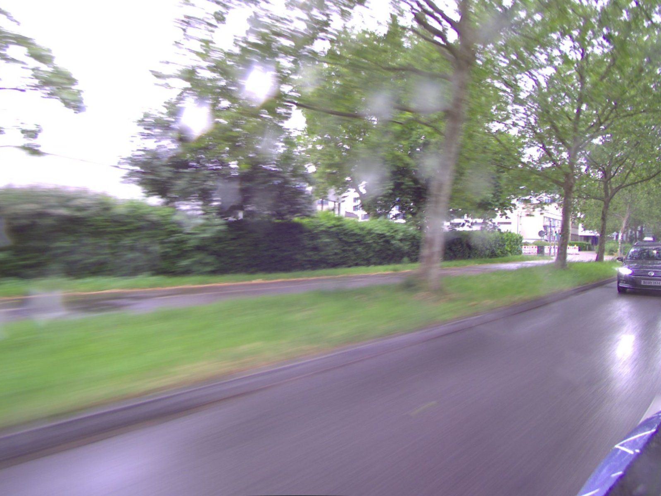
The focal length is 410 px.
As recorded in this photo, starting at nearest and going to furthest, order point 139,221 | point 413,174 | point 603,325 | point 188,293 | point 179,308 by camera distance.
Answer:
point 179,308, point 603,325, point 188,293, point 139,221, point 413,174

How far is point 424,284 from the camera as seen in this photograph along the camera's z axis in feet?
34.5

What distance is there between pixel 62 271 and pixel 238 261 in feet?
22.0

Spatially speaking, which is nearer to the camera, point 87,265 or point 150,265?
point 87,265

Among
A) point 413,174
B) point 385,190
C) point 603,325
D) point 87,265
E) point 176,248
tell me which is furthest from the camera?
point 413,174

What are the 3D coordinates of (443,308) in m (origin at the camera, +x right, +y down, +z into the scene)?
(2.27, 1.18, 8.47)

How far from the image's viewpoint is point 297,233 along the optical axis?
64.0 ft

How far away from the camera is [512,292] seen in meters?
11.8

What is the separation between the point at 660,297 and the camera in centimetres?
1310

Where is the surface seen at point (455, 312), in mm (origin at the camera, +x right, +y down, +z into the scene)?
(2404, 1199, 8144)

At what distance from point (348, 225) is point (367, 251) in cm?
204

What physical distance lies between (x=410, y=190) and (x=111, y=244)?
67.6 ft

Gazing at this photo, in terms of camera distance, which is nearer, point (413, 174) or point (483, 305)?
point (483, 305)

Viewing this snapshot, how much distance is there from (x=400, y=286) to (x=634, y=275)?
820cm

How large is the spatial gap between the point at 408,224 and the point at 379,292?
1752 centimetres

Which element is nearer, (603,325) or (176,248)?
(603,325)

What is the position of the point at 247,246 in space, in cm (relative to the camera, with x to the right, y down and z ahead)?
(-358, -8, 1746)

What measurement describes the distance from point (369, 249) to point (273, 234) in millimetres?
6972

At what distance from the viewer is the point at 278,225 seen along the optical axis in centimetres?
1883

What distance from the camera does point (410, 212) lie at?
28.7 metres

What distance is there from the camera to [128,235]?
44.0ft

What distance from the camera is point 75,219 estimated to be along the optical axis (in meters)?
12.2

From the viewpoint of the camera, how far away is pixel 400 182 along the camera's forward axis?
3111 centimetres
